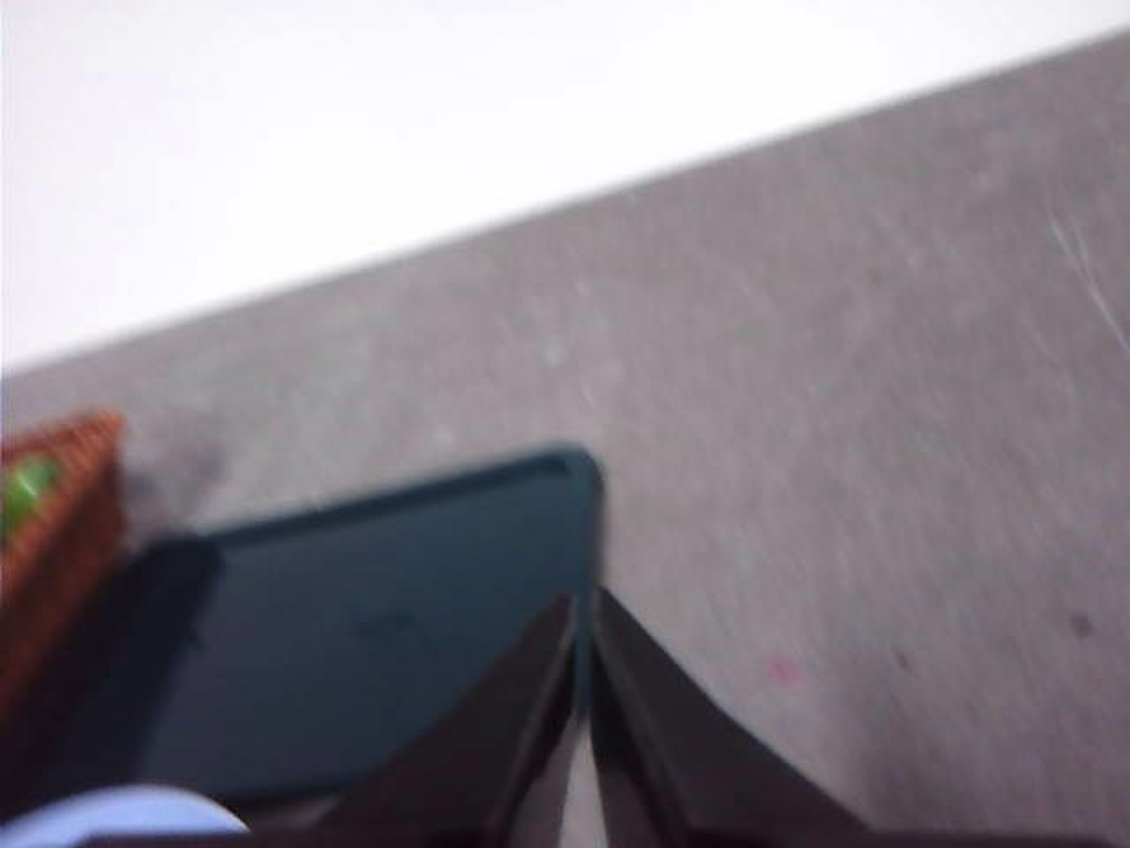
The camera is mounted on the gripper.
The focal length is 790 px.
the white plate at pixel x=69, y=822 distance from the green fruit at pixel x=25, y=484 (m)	0.200
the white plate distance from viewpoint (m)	0.260
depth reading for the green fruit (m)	0.396
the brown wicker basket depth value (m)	0.382
